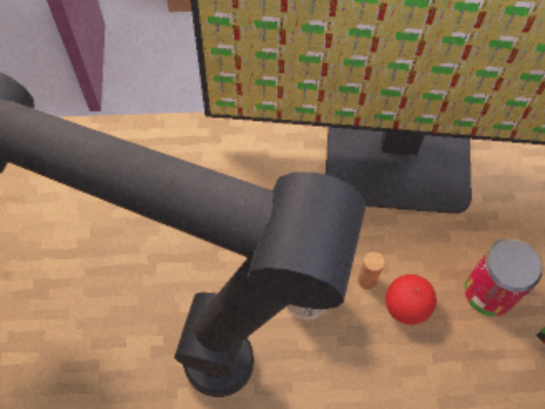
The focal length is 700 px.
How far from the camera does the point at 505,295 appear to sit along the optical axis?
0.89 meters

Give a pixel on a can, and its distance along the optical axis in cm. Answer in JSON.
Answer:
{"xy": [504, 276], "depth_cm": 87.6}

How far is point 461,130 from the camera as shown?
98.5 centimetres

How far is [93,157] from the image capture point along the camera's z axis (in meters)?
0.58

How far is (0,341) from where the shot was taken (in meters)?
0.94

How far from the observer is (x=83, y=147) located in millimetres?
589

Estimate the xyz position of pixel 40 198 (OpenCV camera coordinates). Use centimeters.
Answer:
(-34.1, -0.8, 103.8)

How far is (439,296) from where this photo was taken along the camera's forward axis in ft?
3.21

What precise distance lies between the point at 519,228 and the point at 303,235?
65.1cm

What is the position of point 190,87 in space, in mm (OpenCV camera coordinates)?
(-234, -331, 2018)

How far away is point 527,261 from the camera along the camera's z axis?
34.87 inches

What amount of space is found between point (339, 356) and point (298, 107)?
345 millimetres

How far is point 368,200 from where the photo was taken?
1.03 meters
